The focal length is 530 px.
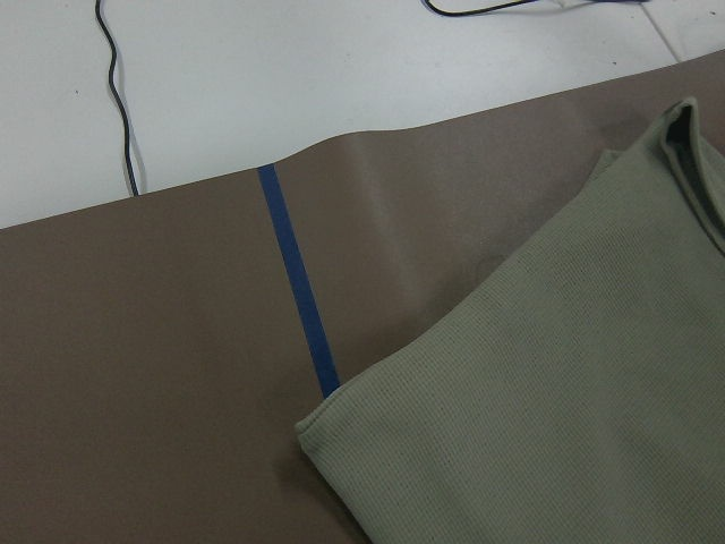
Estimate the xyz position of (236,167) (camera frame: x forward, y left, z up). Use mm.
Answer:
(438, 105, 90)

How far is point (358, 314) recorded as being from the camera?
28.8 cm

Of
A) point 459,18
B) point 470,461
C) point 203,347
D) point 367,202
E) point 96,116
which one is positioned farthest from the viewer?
point 459,18

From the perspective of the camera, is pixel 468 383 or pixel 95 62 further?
pixel 95 62

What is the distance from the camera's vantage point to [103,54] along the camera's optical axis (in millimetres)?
475

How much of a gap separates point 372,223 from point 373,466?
133 mm

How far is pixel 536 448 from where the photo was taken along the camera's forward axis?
10.37 inches

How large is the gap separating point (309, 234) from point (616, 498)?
210 millimetres

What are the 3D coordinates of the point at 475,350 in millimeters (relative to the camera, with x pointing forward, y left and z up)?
(277, -59, -40)

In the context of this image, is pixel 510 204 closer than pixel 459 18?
Yes

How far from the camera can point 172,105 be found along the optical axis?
45.8 centimetres

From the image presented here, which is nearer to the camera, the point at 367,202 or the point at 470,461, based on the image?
the point at 470,461

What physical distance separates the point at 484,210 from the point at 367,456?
6.15 inches

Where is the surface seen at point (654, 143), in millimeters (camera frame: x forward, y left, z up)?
(336, -186, 84)

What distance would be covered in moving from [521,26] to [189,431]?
1.537 feet

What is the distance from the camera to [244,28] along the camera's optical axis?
0.494 m

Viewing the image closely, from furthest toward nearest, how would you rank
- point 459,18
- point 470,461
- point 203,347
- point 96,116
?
point 459,18 > point 96,116 > point 203,347 > point 470,461

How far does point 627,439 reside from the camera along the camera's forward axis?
269 mm

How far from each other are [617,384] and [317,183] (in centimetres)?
20.1

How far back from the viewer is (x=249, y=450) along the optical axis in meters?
0.262

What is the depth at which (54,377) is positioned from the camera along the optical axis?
27.1cm

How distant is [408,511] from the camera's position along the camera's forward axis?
24.8cm

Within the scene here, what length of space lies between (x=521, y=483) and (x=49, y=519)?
0.226 metres
